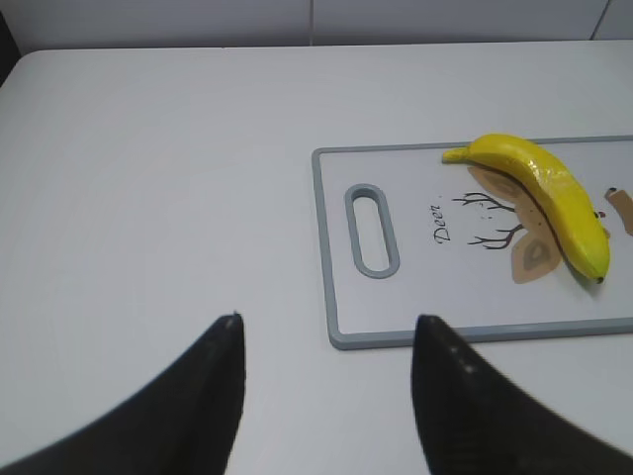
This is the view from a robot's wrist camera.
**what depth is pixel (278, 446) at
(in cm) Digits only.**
33.2

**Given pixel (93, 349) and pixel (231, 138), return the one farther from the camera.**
pixel (231, 138)

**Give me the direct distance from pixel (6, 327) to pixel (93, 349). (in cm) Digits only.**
7.9

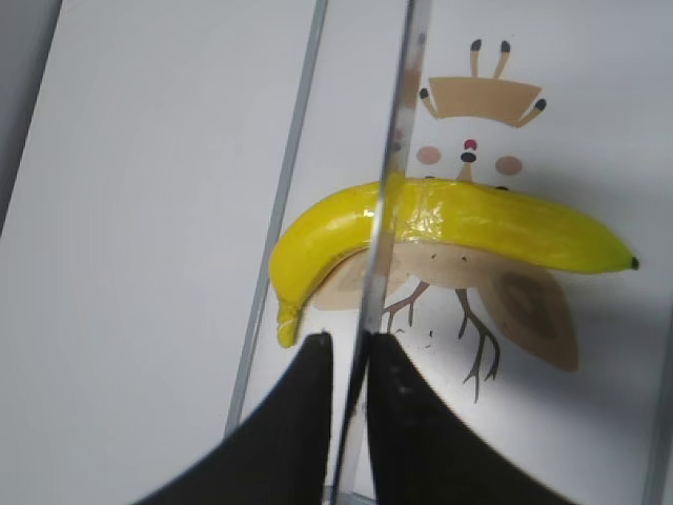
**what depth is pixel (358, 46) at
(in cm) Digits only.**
31.2

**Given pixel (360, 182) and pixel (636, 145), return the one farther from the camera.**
pixel (360, 182)

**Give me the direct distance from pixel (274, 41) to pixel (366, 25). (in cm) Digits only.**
6.2

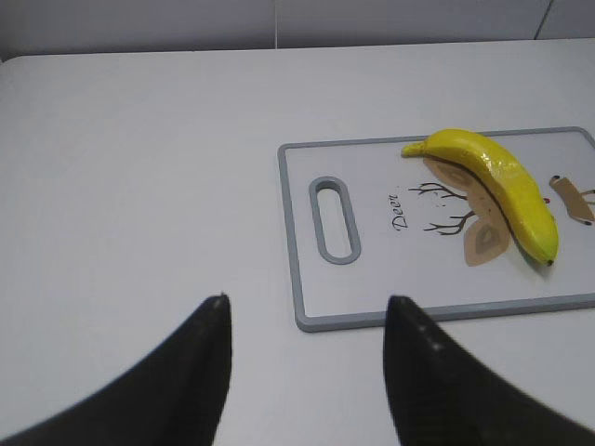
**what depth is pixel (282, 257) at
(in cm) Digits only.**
42.8

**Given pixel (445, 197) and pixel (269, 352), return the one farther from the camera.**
pixel (445, 197)

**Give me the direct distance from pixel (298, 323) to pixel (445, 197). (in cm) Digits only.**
20.7

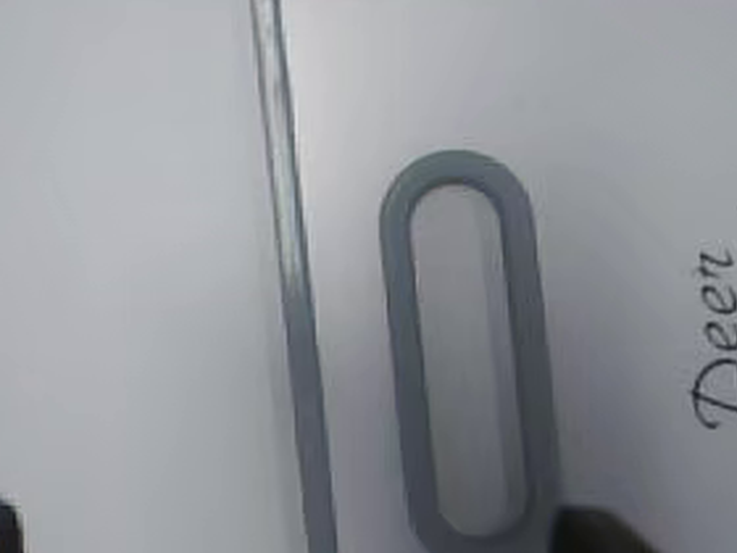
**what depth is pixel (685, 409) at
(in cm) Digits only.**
34.9

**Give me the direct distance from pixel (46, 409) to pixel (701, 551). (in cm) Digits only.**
18.0

